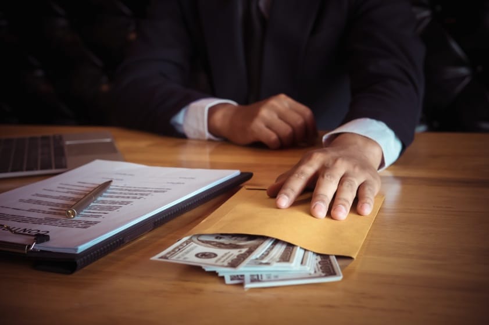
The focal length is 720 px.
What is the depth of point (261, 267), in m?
0.527
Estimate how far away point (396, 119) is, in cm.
89.2
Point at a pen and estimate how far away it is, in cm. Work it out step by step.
Position in the image: (87, 200)
Edge pixels: (66, 217), (111, 180)
Size in pixels = √((111 − 66)² + (217 − 180)²) = 58 px
True size ≈ 5.1 cm
Distance = focal length × true size / size in pixels = 720 × 5.1 / 58 = 63.3 cm
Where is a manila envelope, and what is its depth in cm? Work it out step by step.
Position in the image: (290, 223)
Edge pixels: (210, 214), (365, 234)
Size in pixels = √((365 − 210)² + (234 − 214)²) = 156 px
True size ≈ 13.0 cm
Distance = focal length × true size / size in pixels = 720 × 13.0 / 156 = 60.0 cm
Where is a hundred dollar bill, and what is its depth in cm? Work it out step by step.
Position in the image: (215, 250)
Edge pixels: (151, 258), (273, 239)
Size in pixels = √((273 − 151)² + (258 − 239)²) = 123 px
True size ≈ 9.5 cm
Distance = focal length × true size / size in pixels = 720 × 9.5 / 123 = 55.6 cm
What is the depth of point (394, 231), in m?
0.612
